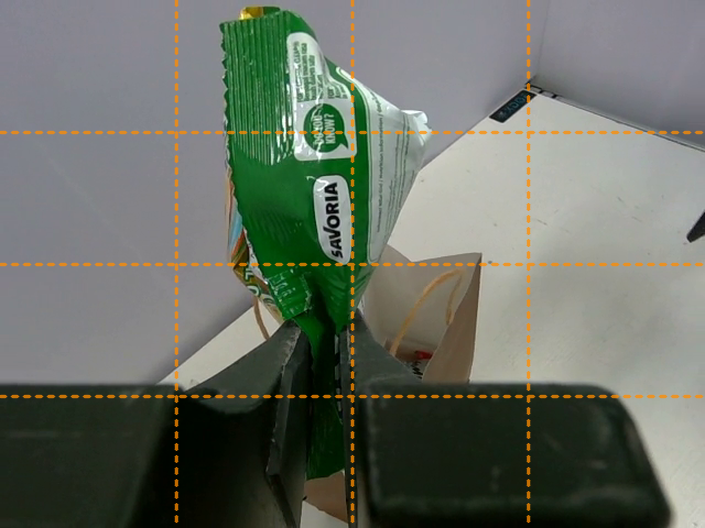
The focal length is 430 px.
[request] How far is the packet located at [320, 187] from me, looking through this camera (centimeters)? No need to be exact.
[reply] Approximately 11 cm
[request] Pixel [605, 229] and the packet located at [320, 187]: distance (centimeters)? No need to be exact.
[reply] Approximately 67 cm
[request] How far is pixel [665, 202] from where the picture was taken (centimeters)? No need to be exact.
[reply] Approximately 65 cm
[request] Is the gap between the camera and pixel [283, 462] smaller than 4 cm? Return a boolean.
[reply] False
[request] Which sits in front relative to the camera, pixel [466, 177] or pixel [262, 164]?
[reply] Pixel [262, 164]
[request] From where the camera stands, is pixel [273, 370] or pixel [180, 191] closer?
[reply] Pixel [273, 370]
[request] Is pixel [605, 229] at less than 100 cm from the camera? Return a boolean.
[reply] True
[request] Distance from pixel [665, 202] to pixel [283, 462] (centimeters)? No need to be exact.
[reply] Approximately 76 cm
